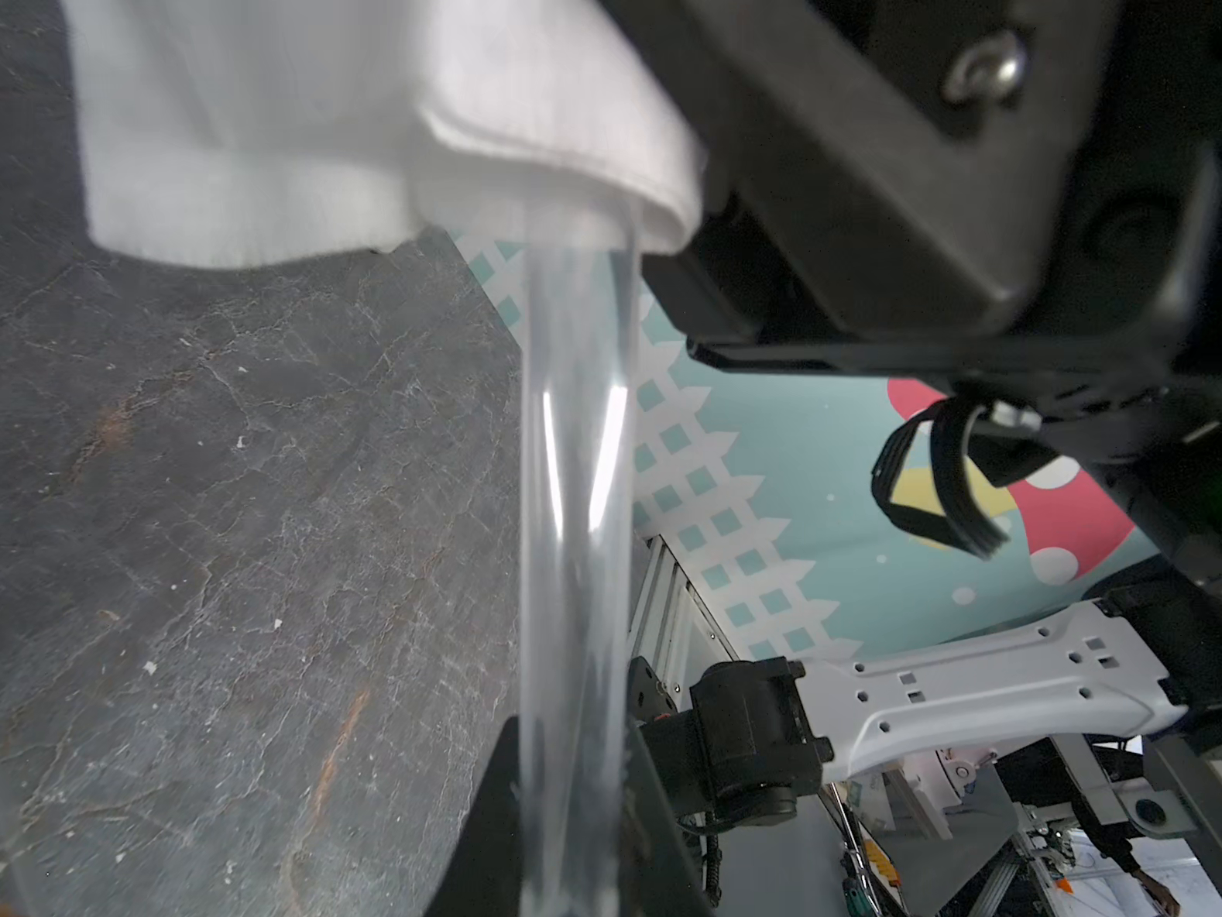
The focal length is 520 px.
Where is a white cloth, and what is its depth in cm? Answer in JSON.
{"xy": [290, 127], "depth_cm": 5.9}
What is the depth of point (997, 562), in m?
0.575
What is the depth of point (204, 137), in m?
0.064
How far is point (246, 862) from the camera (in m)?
0.202
